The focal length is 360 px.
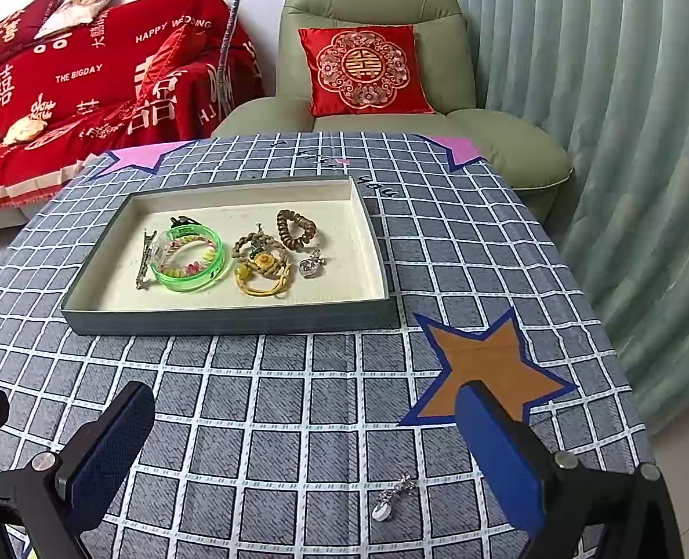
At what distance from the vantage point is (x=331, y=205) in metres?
0.434

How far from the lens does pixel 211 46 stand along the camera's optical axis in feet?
4.026

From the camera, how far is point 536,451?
71 mm

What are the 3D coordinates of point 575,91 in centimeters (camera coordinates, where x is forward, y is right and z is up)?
(76.3, 68.4, 53.3)

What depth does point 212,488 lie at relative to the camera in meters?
0.190

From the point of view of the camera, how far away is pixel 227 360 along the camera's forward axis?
264 millimetres

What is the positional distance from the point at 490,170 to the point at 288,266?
0.400 meters

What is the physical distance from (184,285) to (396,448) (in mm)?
230

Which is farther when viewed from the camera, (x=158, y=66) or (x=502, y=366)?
(x=158, y=66)

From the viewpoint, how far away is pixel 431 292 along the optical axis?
0.331 meters

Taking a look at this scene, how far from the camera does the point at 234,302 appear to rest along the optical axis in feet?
1.008

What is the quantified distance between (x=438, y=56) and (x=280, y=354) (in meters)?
1.305

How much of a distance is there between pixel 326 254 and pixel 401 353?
136 mm

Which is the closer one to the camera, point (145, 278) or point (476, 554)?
point (476, 554)

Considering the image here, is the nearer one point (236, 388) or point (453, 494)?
point (453, 494)

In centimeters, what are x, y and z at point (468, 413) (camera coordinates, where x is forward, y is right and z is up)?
(9.9, 3.9, -4.0)

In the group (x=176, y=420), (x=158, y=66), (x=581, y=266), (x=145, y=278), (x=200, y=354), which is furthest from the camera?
(x=158, y=66)

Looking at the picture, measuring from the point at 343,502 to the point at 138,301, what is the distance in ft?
0.840

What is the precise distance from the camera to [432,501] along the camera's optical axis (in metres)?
0.193

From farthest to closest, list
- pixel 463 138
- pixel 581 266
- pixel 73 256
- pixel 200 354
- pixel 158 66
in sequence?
pixel 158 66, pixel 581 266, pixel 463 138, pixel 73 256, pixel 200 354

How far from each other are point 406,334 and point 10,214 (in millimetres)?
1749

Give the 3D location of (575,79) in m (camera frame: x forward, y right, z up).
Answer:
(0.741, 0.681, 0.563)

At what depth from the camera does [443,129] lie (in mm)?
944
